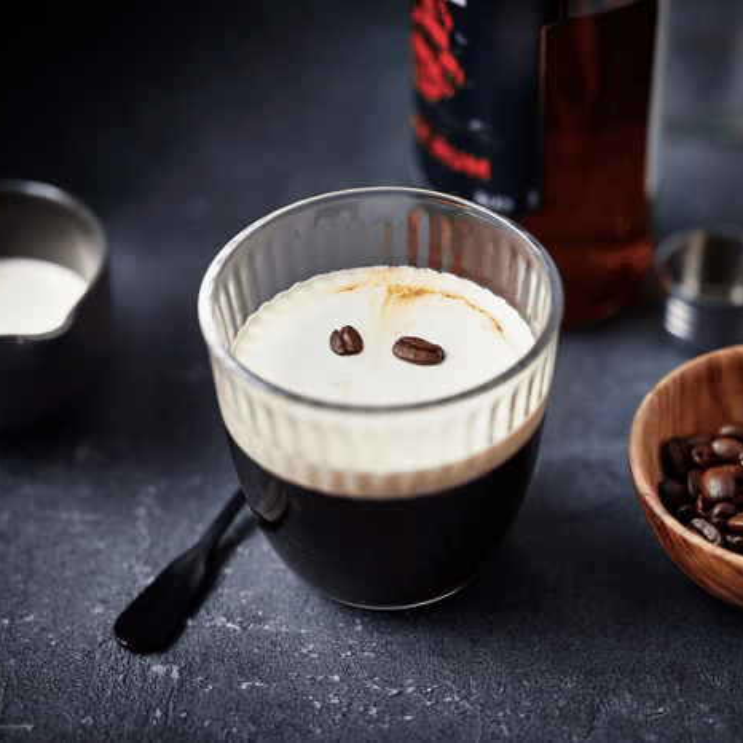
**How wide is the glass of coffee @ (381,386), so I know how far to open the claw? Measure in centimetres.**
~7.6 cm

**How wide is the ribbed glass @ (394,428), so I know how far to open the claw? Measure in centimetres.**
~7.7 cm

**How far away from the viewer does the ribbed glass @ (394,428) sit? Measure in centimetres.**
~36.6 cm

